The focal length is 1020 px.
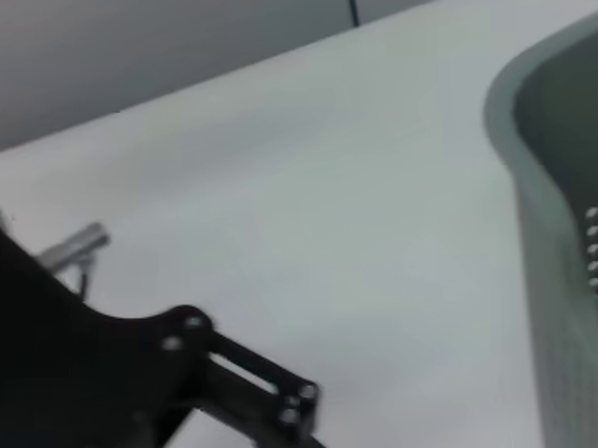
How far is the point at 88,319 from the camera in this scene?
0.317 metres

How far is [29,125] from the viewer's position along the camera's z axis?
0.809 m

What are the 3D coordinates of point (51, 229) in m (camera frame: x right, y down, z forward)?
(-0.148, 0.003, 0.621)

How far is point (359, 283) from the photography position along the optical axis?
540 mm

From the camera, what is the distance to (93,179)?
25.52 inches

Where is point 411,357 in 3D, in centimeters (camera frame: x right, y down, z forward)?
(5.5, 6.5, 49.8)

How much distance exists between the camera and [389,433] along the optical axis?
0.471 meters

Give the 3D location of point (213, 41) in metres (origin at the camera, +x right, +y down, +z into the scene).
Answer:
(-0.067, -0.143, 0.798)

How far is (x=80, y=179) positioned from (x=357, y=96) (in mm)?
184

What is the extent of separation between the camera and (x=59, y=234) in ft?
2.025

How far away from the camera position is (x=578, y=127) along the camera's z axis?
376 millimetres

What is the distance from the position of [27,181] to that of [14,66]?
0.148m

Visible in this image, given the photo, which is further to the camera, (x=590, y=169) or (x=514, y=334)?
(x=514, y=334)

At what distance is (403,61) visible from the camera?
67.2cm

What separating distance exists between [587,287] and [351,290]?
24.2 centimetres

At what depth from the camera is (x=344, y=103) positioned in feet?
2.144

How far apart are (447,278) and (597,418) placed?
21.0cm

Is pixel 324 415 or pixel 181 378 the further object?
pixel 324 415

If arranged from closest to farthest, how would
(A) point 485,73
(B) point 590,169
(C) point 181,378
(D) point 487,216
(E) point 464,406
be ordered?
(C) point 181,378
(B) point 590,169
(E) point 464,406
(D) point 487,216
(A) point 485,73

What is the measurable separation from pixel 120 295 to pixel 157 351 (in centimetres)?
27.2

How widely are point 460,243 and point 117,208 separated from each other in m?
0.213

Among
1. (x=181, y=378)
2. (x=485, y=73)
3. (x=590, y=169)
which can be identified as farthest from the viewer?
(x=485, y=73)
